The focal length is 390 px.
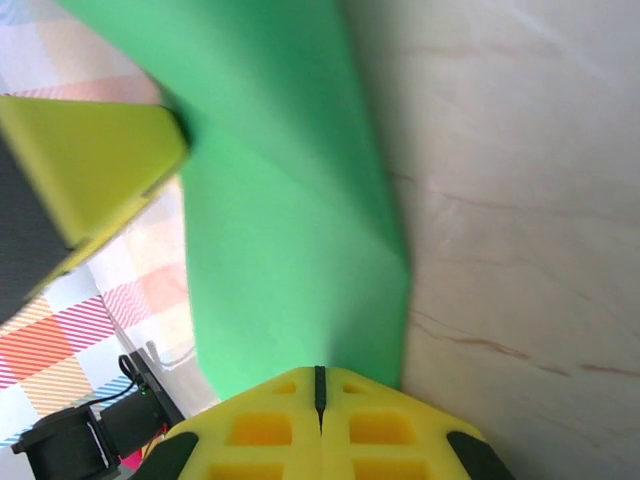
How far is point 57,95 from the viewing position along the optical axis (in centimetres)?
26.1

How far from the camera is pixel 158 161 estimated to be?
0.341 feet

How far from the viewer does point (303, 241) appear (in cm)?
8.6

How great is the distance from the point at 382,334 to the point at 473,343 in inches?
0.79

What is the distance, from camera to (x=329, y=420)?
0.219 ft

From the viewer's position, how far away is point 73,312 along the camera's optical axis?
2.248 ft

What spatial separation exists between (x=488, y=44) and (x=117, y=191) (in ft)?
0.285

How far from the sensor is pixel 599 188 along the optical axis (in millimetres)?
39

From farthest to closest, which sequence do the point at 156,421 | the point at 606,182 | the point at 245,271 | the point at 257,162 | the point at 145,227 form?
the point at 156,421 → the point at 145,227 → the point at 245,271 → the point at 257,162 → the point at 606,182

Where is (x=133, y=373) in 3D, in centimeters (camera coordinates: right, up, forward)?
(-23.6, -17.2, 50.8)

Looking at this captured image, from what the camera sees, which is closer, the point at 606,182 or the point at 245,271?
the point at 606,182

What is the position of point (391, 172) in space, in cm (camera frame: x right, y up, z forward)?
(1.2, 1.1, 6.0)

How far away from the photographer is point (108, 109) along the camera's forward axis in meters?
0.095

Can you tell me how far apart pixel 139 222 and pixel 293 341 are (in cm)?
13.9

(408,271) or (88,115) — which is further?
(88,115)

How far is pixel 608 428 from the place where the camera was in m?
0.049

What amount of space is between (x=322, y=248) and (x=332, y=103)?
0.030 meters
